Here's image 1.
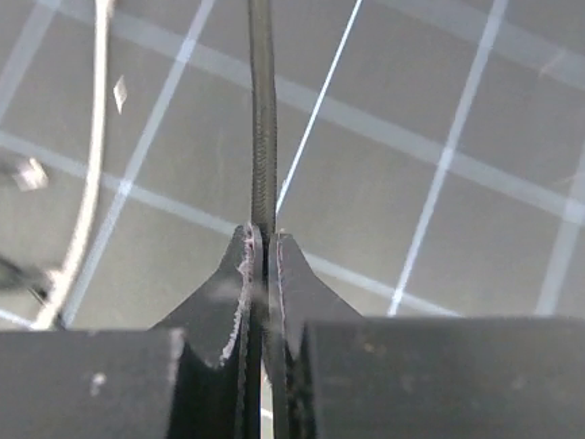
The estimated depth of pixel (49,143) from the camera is 0.36 metres.
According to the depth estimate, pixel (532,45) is 0.41 metres from the camera.
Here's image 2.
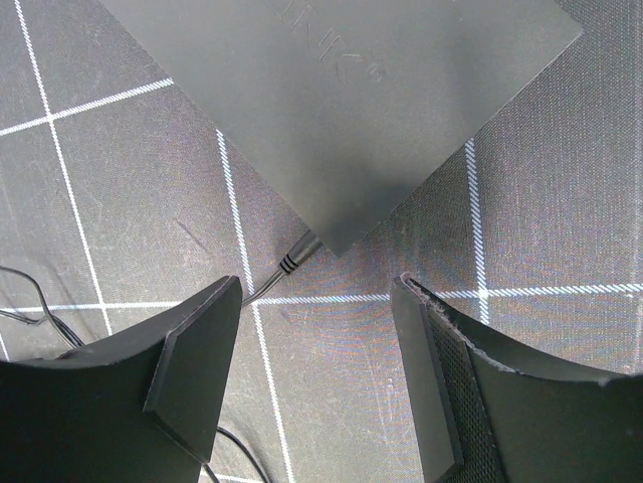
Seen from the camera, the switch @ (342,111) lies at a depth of 0.13 metres.
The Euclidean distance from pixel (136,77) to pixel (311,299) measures 0.13 metres.
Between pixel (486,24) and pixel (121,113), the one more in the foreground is pixel (486,24).
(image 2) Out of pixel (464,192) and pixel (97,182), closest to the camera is pixel (464,192).
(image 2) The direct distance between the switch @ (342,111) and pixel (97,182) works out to 0.15 metres.
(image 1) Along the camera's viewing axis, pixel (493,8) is 0.41 metres out.
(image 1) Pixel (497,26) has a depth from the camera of 0.41 metres.
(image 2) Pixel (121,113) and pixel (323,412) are 0.18 metres apart.
